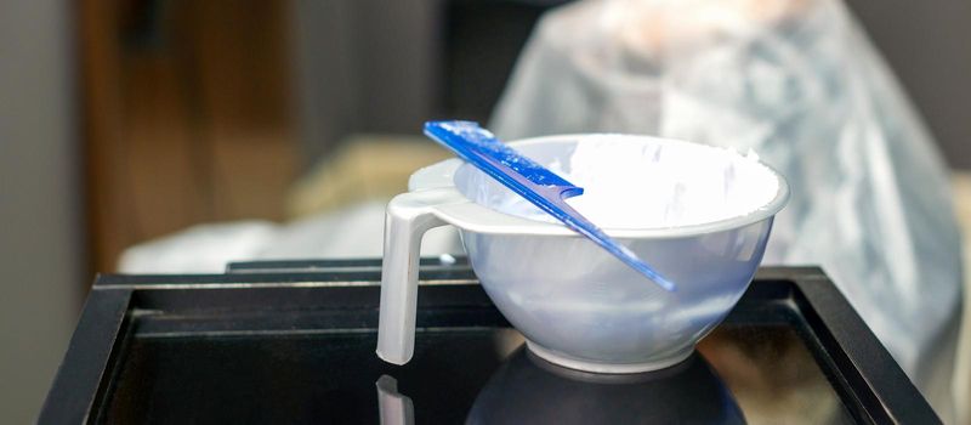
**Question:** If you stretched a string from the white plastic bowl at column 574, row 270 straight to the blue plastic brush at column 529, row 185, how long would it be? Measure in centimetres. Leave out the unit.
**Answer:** 4.7

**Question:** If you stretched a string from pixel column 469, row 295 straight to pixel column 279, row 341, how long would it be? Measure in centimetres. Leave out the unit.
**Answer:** 9.7

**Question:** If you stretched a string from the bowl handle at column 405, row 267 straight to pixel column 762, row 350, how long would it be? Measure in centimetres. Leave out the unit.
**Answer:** 17.9

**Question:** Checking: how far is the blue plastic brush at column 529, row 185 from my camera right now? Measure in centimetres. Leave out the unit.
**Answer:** 82.2

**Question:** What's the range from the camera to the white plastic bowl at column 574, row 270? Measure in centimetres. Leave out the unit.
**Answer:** 79.7

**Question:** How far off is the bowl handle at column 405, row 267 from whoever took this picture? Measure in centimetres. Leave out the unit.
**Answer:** 82.7

